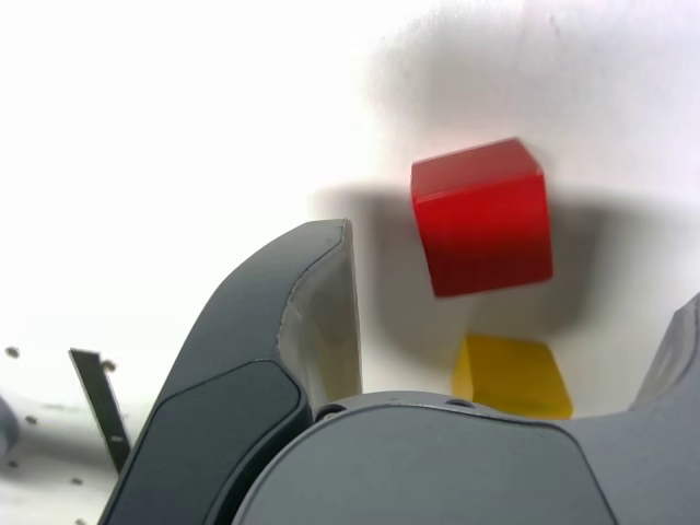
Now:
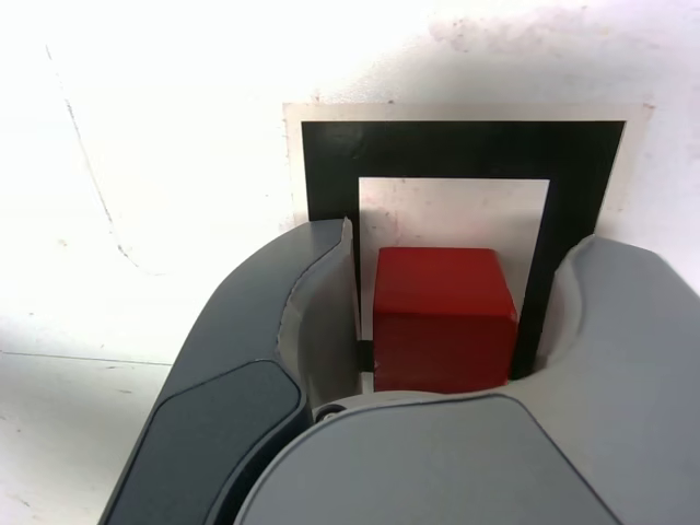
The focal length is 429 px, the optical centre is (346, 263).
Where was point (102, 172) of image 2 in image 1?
hidden
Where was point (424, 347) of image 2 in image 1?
out of view
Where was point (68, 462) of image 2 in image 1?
out of view
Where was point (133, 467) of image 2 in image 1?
on the gripper
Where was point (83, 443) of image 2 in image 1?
out of view
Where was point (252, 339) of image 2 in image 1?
on the gripper
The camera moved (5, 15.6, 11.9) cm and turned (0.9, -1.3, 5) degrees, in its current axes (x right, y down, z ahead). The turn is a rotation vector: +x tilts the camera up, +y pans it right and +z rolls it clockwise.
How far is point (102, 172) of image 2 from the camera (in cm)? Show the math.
Match in image 1: hidden, so can't triangulate
Depth by eye ≈ 15.3 cm
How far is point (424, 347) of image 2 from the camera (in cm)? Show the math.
Match in image 1: out of view, so can't triangulate
Depth by eye ≈ 12.5 cm
